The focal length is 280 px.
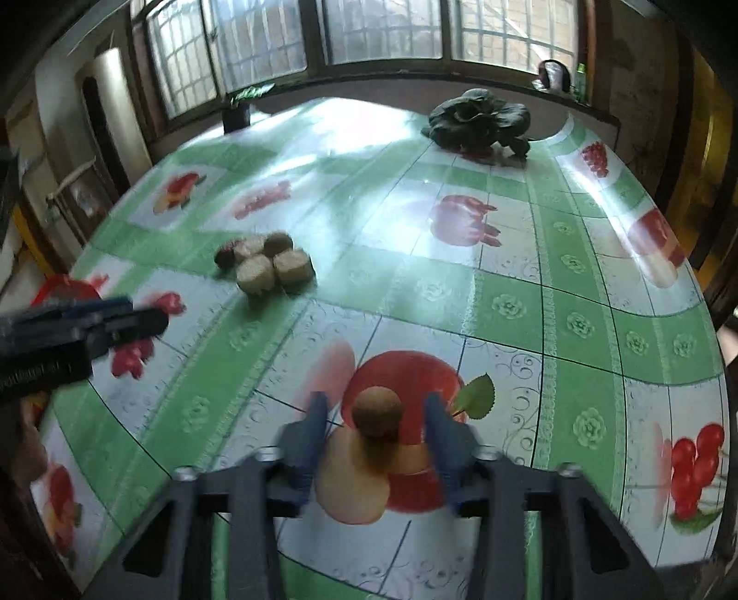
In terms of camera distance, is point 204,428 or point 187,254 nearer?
point 204,428

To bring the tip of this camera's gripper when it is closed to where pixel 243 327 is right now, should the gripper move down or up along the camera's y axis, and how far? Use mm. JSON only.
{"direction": "up", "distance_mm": 37}

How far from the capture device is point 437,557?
0.086 metres

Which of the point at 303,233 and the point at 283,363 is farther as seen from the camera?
the point at 303,233

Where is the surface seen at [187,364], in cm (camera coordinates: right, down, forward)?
(-11.8, 2.4, 15.5)

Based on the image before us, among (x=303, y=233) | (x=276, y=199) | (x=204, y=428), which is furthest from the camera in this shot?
(x=276, y=199)

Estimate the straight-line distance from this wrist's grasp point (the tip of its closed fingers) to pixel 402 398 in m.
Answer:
0.015

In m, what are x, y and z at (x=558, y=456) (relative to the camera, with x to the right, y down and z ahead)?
(0.089, 0.061, 0.104)

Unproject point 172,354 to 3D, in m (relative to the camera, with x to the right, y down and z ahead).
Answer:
(-0.137, 0.018, 0.161)

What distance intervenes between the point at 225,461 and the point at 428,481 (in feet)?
0.320

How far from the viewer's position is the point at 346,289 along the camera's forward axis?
0.182 metres

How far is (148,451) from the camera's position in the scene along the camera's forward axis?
0.118 metres

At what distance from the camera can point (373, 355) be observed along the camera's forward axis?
0.494 feet

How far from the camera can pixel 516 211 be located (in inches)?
9.26

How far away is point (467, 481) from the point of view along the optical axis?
2.70 inches

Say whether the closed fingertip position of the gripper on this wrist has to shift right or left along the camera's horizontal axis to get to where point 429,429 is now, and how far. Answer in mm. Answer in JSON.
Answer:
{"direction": "right", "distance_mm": 20}

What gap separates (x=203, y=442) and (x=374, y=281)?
14.3cm

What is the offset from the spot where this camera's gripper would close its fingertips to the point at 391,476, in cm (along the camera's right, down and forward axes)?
(0.8, 2.8, -1.7)

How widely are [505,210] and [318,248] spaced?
0.590 feet

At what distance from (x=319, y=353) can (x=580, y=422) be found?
0.147 m

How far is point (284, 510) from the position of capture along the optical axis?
0.062 m

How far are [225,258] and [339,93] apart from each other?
1246 mm

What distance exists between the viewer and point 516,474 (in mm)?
64

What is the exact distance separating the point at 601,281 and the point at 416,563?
0.229m

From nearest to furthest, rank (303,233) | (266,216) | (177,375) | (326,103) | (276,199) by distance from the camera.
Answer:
1. (177,375)
2. (303,233)
3. (266,216)
4. (276,199)
5. (326,103)

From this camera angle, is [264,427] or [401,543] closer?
[401,543]

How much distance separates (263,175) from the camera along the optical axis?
1.090ft
